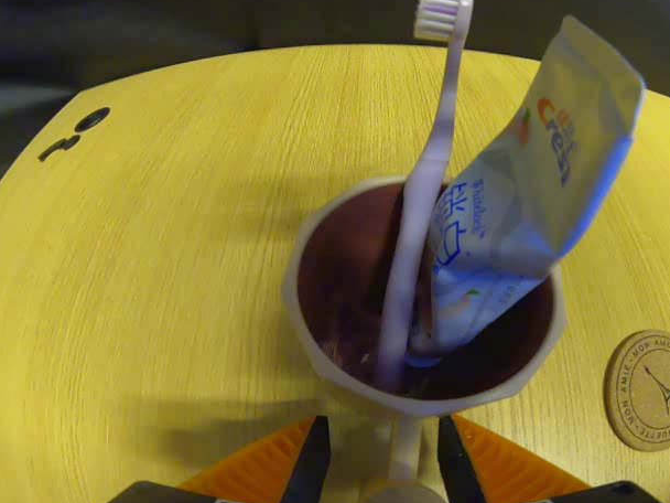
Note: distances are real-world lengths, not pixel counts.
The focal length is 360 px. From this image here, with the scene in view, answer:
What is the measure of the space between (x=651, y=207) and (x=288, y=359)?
32.1cm

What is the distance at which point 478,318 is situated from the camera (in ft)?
0.304

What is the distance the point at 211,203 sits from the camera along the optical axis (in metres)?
0.240

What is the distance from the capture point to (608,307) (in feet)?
0.563

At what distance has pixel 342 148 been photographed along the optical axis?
26.4cm

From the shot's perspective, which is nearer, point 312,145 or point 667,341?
point 667,341

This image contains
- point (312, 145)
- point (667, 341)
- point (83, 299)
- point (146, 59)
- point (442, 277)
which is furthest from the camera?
point (146, 59)

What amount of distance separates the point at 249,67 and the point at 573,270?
1.337 ft

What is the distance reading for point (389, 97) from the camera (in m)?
0.303

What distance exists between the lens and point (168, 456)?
145mm

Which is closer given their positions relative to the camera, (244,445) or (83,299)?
(244,445)

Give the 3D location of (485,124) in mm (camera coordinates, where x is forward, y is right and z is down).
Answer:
(278, 131, -133)

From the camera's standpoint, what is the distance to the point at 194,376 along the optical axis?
0.171 meters

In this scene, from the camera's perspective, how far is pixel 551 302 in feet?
0.266

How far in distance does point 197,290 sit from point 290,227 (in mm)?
73

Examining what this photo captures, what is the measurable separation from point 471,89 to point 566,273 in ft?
0.793

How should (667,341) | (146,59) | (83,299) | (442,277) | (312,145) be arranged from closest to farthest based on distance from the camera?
(442,277) → (667,341) → (83,299) → (312,145) → (146,59)

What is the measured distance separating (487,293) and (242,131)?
267mm

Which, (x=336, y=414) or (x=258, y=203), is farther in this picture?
(x=258, y=203)

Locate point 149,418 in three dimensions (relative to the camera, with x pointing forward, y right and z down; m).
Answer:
(0.157, -0.108, 0.102)

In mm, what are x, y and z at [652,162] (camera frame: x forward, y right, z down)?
(246, 326, -114)

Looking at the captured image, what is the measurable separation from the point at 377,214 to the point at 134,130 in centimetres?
32.7

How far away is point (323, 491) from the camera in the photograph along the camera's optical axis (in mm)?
133
